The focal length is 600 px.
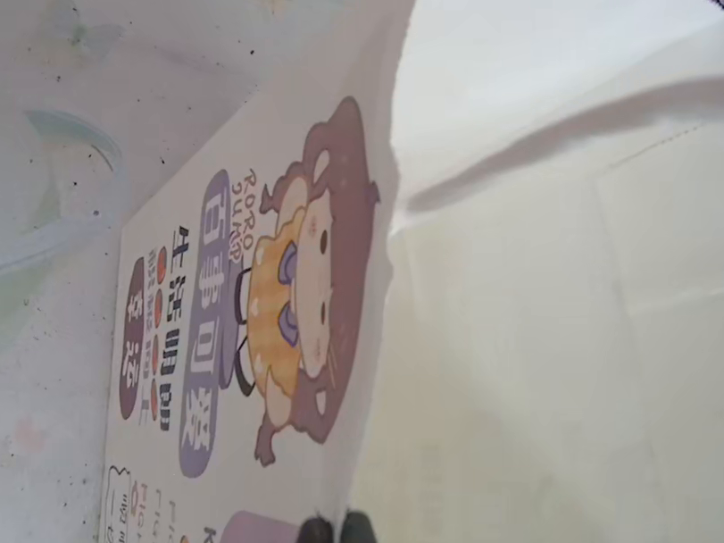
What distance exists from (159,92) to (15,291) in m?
0.142

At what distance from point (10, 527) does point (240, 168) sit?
0.748ft

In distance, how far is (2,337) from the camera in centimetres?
29.9

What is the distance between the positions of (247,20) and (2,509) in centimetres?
31.5

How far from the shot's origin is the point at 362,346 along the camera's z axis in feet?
0.328

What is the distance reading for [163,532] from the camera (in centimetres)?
18.4

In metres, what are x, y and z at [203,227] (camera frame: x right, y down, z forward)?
(-0.050, -0.014, 0.184)

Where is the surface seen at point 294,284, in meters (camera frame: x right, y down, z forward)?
(-0.015, 0.002, 0.126)

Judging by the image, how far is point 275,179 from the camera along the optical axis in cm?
14.1

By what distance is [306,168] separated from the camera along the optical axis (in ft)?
0.422

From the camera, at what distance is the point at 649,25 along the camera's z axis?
15.0cm

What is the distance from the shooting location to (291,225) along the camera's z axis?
5.17 inches

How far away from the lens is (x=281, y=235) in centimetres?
13.4

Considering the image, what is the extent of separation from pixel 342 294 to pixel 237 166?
0.070 m

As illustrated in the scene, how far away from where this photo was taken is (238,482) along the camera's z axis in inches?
5.44

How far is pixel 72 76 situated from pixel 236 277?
261mm

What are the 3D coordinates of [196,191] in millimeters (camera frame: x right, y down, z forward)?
(-55, -25, 195)
